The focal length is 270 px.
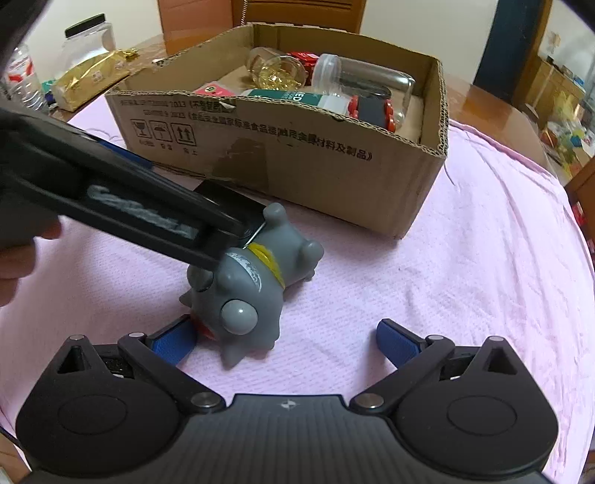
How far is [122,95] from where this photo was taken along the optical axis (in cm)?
15.3

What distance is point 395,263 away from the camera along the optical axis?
0.17 meters

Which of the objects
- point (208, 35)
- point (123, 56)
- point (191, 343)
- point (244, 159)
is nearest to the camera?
point (191, 343)

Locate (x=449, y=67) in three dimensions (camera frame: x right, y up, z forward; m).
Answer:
(1.107, 1.288, 1.331)

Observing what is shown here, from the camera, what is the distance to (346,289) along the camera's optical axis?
0.16 meters

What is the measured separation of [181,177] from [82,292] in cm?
11.9

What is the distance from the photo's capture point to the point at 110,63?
1.017 feet

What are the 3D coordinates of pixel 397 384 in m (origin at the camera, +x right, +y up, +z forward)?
(0.028, -0.033, 0.062)

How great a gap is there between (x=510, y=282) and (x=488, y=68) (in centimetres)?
317.4

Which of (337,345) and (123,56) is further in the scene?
(123,56)

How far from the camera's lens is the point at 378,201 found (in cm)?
15.2

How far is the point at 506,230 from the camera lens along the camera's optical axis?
185mm

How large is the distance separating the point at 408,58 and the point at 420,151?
242 millimetres

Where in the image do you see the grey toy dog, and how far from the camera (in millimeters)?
(257, 282), 112 millimeters

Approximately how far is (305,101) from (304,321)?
0.463 feet

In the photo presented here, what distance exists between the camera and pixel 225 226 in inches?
4.04

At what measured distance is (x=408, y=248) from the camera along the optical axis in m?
0.18

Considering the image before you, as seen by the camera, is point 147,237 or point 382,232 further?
point 382,232
